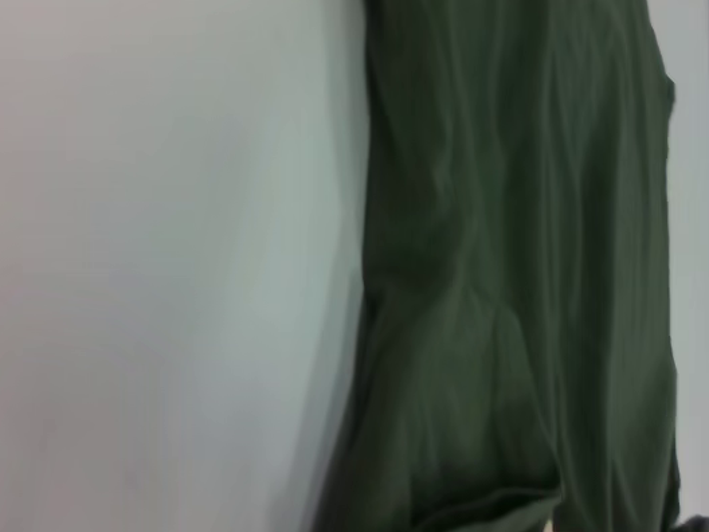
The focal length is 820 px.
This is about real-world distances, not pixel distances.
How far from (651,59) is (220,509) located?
601 millimetres

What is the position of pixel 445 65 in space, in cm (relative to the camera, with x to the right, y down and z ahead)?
(2.6, -5.8, 23.6)

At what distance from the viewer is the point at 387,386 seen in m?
0.210

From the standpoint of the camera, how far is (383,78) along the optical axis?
0.238 metres

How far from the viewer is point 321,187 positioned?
8.43 inches

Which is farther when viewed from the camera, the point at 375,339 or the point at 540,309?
the point at 540,309

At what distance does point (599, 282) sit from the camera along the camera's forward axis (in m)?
0.410

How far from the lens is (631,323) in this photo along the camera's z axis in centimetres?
51.0

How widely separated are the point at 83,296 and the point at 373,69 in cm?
12.9

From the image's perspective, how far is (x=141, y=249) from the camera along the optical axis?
15.6 cm

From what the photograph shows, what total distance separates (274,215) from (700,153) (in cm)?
83.7

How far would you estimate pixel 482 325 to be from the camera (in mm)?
282

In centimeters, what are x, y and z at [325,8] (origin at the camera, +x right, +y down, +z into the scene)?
(-0.8, -7.0, 22.4)

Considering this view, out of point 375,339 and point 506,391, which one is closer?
point 375,339

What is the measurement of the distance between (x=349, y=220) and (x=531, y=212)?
0.131 m

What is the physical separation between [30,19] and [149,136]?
0.031m

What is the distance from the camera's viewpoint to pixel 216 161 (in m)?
0.177

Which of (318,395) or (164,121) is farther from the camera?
(318,395)

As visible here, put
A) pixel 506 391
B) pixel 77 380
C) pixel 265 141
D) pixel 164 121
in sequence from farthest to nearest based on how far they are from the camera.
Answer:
1. pixel 506 391
2. pixel 265 141
3. pixel 164 121
4. pixel 77 380

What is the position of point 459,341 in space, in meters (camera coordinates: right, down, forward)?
(0.034, 0.024, 0.260)

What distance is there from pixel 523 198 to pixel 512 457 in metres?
0.106

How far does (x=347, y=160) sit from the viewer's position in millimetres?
228

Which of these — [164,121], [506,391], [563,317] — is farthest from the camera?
[563,317]
